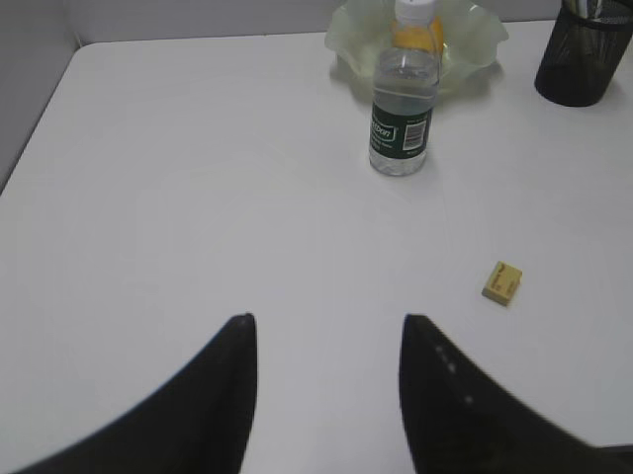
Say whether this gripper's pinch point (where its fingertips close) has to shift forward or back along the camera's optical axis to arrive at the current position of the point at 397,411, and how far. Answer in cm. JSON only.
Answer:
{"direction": "forward", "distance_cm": 22.0}

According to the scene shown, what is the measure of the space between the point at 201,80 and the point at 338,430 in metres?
0.45

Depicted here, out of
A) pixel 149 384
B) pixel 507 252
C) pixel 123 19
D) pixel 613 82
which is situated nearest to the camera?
pixel 149 384

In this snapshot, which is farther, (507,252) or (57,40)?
(57,40)

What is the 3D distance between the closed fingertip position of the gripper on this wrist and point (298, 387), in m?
0.25

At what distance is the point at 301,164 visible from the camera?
0.51 metres

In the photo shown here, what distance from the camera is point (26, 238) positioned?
448 mm

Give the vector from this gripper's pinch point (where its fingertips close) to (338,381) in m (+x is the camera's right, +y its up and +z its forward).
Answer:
(0.013, -0.083, 0.234)

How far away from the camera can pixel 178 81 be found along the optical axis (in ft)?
2.01

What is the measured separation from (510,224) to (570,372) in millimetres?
142

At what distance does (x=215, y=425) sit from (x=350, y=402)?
0.28m

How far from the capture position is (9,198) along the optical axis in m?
0.48

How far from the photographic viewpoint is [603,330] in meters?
0.38

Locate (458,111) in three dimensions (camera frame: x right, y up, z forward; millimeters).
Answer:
(163, 125, 564)

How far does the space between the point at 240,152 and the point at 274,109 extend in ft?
0.27

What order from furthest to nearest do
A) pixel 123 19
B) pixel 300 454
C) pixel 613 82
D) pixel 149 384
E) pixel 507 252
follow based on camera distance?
pixel 123 19, pixel 613 82, pixel 507 252, pixel 149 384, pixel 300 454

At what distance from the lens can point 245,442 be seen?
4.24 inches

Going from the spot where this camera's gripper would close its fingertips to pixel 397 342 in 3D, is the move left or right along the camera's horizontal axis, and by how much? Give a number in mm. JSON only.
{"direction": "right", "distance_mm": 59}

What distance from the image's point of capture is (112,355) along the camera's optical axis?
37.0 cm

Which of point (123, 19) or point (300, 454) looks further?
point (123, 19)

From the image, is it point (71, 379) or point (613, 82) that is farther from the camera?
point (613, 82)

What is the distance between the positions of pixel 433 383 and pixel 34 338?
38.2cm

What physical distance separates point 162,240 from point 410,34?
0.923 feet

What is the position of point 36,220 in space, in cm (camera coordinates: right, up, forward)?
(-26.4, -0.1, 46.2)

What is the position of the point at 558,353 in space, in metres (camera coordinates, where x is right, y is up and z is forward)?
(0.180, -0.100, 0.366)

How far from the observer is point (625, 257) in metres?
0.42

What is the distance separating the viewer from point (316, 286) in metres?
0.41
